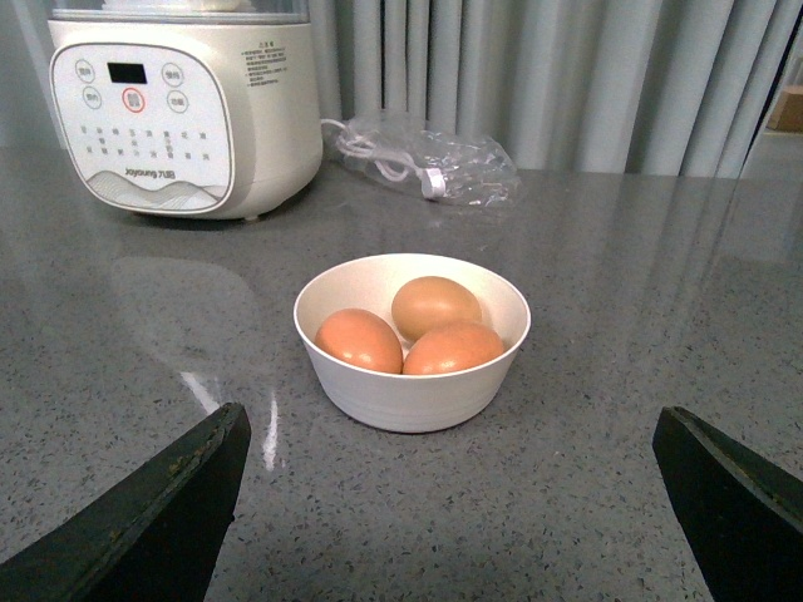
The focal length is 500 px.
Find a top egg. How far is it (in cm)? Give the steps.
Position in the image: (430, 301)
Edge pixels: (392, 316), (471, 293)
Apparent size = √((471 − 392)² + (316 − 293)²) = 82 px
Real size ≈ 4.6 cm
Depth = focal length × real size / apparent size = 500 × 4.6 / 82 = 28.0 cm
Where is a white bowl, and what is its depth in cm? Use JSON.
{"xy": [392, 401], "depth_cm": 21.7}
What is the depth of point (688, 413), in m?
0.09
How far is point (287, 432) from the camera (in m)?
0.24
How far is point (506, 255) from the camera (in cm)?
42.2
